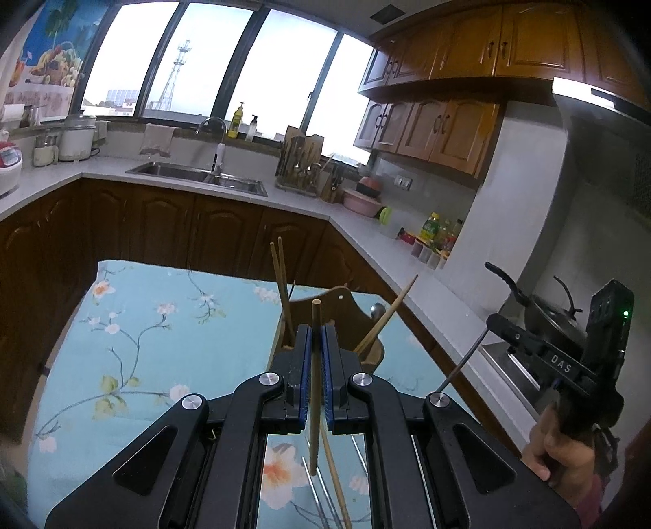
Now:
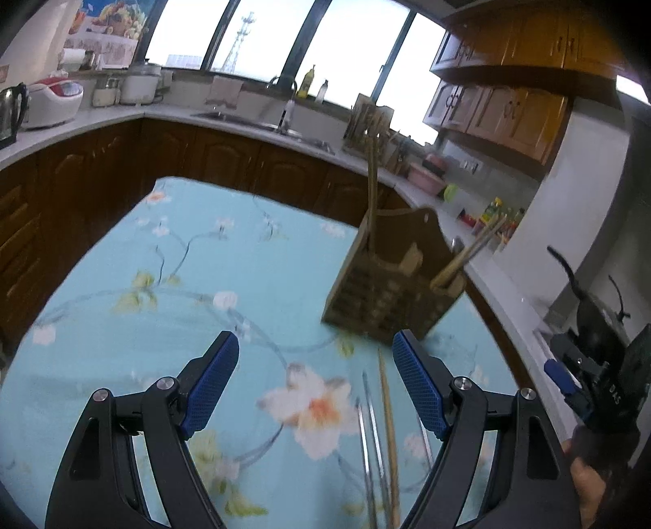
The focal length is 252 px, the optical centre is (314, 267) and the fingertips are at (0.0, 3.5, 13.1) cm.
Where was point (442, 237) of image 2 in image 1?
[359, 309]
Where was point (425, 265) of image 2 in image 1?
[346, 336]
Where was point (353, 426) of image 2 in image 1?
[303, 480]
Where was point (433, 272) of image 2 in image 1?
[354, 343]
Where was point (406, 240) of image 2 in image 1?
[323, 319]
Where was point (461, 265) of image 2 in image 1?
[379, 330]
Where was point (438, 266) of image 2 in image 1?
[358, 337]
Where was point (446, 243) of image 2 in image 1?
[365, 312]
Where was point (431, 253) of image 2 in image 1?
[351, 324]
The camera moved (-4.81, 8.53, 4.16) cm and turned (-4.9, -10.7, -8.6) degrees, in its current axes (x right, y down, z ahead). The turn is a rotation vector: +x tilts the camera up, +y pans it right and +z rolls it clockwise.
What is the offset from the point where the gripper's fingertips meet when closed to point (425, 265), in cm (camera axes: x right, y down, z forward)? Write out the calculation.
Same point in image 1: (346, 336)
Lens distortion: small
Without the rotation = (346, 336) rotated by (4.9, 10.7, 8.6) degrees = (385, 323)
Parallax in y = 323 - 265 = 58 px
Pixels from centre = 323 - 267 = 56 px
Depth = (focal length × move down - pixels from centre × move ahead) / parallax = (252 × 8.53 - 56 × 4.16) / 58 = (2149.56 - 232.96) / 58 = 1916.6 / 58 = 33.0 cm
Right of the camera ≈ 15.8 cm
Down from the camera ≈ -0.3 cm
Offset = (right, down, depth) - fingertips = (15.8, -0.3, 33.0) - (0.0, 3.5, 13.1) = (15.8, -3.8, 19.9) cm
Would closing now pinch that exact spot? no
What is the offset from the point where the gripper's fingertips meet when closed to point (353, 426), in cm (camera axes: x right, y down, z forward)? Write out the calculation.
Same point in image 1: (303, 480)
Lens distortion: too large to triangulate
Depth ≈ 22.1 cm
Right of the camera ≈ 4.1 cm
Down from the camera ≈ 16.5 cm
Offset = (right, down, depth) - fingertips = (4.1, 16.5, 22.1) - (0.0, 3.5, 13.1) = (4.1, 13.0, 9.0) cm
Would closing now pinch that exact spot? no
